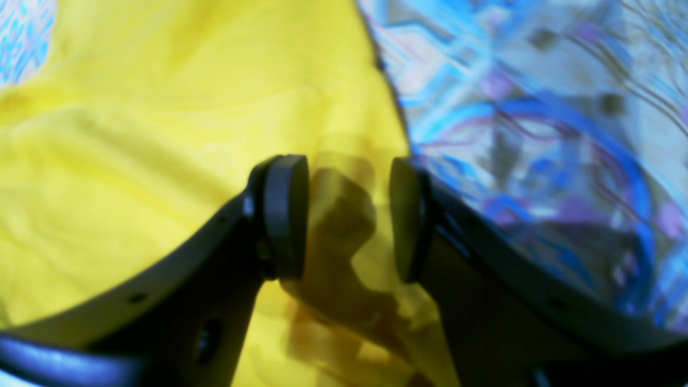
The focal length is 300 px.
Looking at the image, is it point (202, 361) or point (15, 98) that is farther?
point (15, 98)

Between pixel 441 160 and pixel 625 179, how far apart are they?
0.060m

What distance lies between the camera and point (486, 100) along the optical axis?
11.3 centimetres

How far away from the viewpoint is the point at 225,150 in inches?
5.66

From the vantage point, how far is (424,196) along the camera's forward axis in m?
0.084

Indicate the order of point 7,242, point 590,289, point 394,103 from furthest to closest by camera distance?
point 7,242, point 394,103, point 590,289

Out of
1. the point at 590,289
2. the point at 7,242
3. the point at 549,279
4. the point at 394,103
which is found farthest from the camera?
the point at 7,242

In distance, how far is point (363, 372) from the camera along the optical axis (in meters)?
0.113

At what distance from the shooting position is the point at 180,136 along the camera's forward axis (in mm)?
153

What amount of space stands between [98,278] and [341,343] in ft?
0.446

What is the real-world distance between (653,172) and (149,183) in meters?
0.212

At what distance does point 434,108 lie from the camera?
11.8 cm

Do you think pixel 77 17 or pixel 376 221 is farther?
pixel 77 17

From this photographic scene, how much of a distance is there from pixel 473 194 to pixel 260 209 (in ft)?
0.252

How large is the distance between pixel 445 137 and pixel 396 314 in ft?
0.233

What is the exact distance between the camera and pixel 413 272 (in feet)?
0.306

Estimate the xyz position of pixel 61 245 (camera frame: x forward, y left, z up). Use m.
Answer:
(0.167, 0.163, -0.030)

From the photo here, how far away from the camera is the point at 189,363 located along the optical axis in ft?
0.201

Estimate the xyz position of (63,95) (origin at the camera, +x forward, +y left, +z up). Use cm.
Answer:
(18.3, 17.8, 6.2)

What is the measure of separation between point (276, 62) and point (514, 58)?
10.3 centimetres

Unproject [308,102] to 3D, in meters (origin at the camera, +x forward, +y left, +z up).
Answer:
(0.135, 0.017, 0.042)

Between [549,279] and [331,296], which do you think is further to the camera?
[331,296]

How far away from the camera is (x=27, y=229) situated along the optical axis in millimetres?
178
